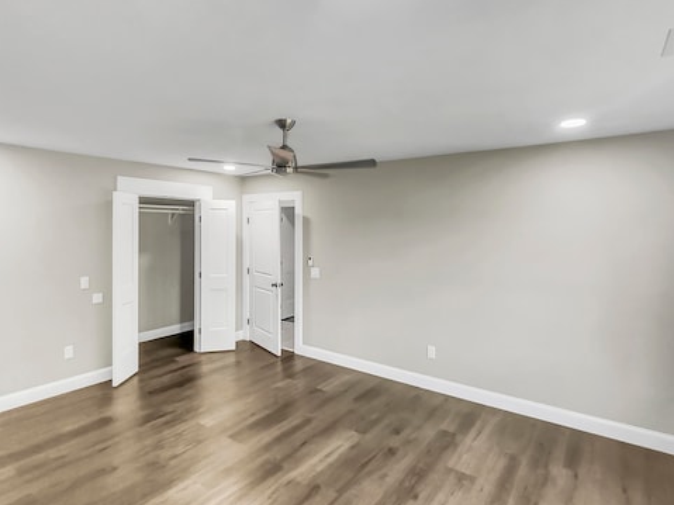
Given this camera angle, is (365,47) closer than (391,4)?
No

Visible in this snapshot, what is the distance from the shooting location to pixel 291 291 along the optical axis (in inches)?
308

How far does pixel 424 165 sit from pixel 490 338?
1956 millimetres

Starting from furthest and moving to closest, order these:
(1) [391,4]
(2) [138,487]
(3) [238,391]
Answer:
(3) [238,391] > (2) [138,487] > (1) [391,4]

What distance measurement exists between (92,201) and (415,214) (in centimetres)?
359

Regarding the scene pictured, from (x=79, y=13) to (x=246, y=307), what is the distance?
4.86 m

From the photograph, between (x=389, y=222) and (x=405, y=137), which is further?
(x=389, y=222)

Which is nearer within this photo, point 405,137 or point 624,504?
point 624,504

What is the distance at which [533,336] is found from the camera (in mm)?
3764

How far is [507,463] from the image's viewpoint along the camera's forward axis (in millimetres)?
2932

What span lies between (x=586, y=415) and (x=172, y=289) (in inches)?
226

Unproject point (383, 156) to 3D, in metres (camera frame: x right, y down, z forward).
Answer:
(0.49, -1.02, 4.39)

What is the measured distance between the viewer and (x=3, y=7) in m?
1.53

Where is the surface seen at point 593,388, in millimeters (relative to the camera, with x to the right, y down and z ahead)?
(2222, 1202, 3466)

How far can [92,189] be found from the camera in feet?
13.9

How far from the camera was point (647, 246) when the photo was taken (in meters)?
3.30

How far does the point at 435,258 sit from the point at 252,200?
2945 mm

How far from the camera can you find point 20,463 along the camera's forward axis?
8.62ft

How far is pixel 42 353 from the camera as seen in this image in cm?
378

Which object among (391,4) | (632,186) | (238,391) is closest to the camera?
(391,4)

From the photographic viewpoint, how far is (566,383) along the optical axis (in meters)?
3.59

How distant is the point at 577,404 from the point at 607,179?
1966 mm

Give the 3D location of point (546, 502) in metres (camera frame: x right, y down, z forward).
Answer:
(1.35, 1.62, 2.49)
